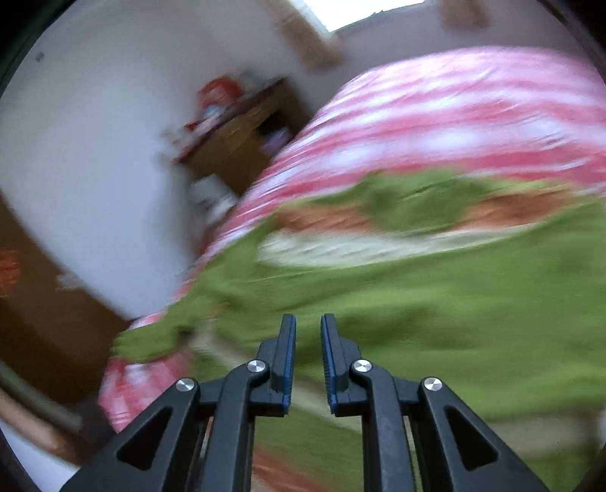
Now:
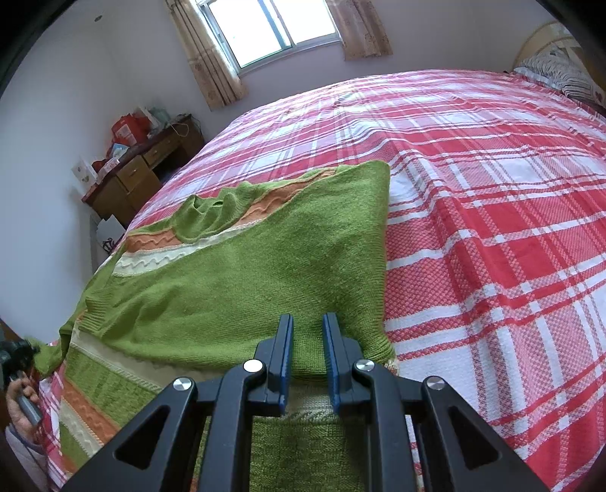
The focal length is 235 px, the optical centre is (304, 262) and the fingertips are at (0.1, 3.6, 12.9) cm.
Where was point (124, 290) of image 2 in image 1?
[299, 289]
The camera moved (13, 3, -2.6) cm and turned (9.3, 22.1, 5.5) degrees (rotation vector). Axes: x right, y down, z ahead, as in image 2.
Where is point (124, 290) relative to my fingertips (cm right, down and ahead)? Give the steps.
Match in image 1: (299, 289)
Lens distortion: too large to triangulate
Depth by eye ≈ 21.2 cm
Right of the camera ≈ -21.0 cm
Down from the camera ≈ 3.2 cm
Offset = (right, down, depth) − fingertips = (-21.0, 3.2, 21.2) − (0.1, 3.6, 12.9) = (-21.1, -0.4, 8.3) cm
Would closing now pinch that exact spot? no
